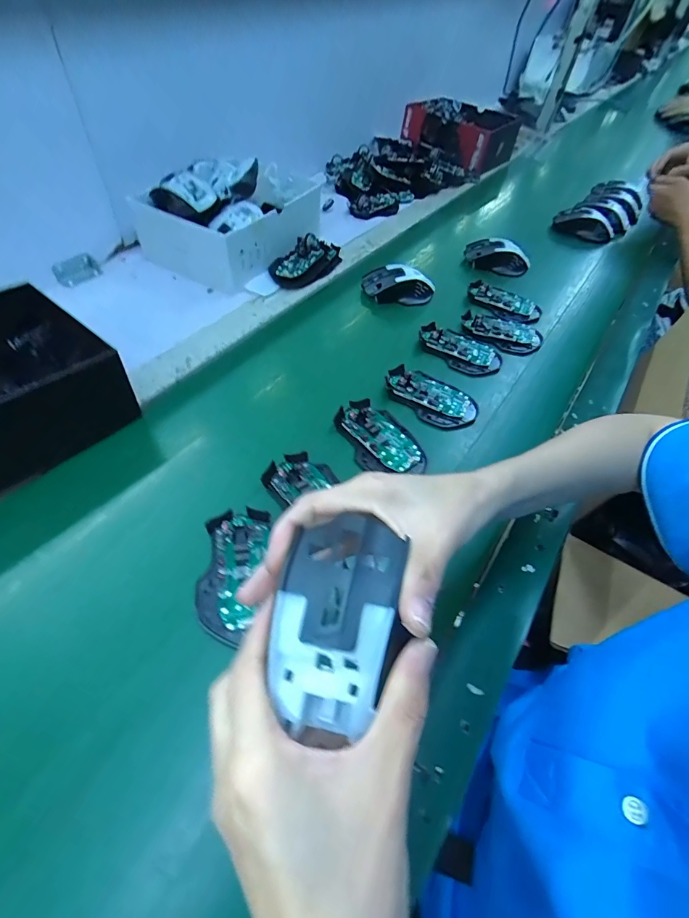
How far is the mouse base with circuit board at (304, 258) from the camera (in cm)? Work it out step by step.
Endpoints: (280, 288), (329, 244)
Real size ≈ 10.7 cm
Size in the image = √((329 − 280)² + (288 − 244)²) = 66 px
Focal length ≈ 410 px
Depth = focal length × real size ÷ size in the image = 410 × 10.7 ÷ 66 = 66.5 cm
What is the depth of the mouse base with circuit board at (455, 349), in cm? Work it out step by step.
Endpoints: (418, 335), (499, 369)
Real size ≈ 12.1 cm
Size in the image = √((499 − 418)² + (369 − 335)²) = 88 px
Depth = focal length × real size ÷ size in the image = 410 × 12.1 ÷ 88 = 56.4 cm
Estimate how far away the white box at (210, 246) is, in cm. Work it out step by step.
Endpoints: (140, 248), (320, 204)
Real size ≈ 30.5 cm
Size in the image = √((320 − 140)² + (248 − 204)²) = 185 px
Depth = focal length × real size ÷ size in the image = 410 × 30.5 ÷ 185 = 67.6 cm
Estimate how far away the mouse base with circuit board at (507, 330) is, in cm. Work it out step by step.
Endpoints: (461, 323), (541, 345)
Real size ≈ 12.3 cm
Size in the image = √((541 − 461)² + (345 − 323)²) = 83 px
Depth = focal length × real size ÷ size in the image = 410 × 12.3 ÷ 83 = 60.8 cm
